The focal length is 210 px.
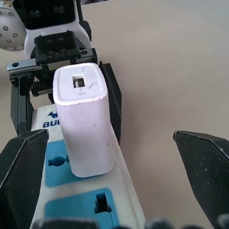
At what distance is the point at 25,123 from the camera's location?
0.140 m

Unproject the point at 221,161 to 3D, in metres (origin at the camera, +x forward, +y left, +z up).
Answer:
(0.074, -0.036, -0.016)

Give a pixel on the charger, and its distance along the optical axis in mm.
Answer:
[84, 118], 91 mm

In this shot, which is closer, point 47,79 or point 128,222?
point 128,222

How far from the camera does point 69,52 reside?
154 millimetres

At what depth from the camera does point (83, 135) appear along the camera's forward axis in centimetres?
9.4

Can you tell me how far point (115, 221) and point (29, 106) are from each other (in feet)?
0.347

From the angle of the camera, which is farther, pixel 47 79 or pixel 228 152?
pixel 47 79

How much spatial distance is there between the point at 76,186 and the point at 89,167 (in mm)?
12

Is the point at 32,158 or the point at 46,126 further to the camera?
the point at 46,126

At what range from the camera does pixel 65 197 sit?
3.92 inches

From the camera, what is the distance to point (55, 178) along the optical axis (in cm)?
10.7

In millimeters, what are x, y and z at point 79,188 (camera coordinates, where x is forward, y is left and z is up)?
(103, 18, -37)

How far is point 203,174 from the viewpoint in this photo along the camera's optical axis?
0.084 meters

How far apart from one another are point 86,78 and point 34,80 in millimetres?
83

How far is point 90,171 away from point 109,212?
21mm

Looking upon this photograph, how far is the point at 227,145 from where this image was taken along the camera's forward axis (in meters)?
0.077

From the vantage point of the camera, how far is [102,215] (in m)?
0.094
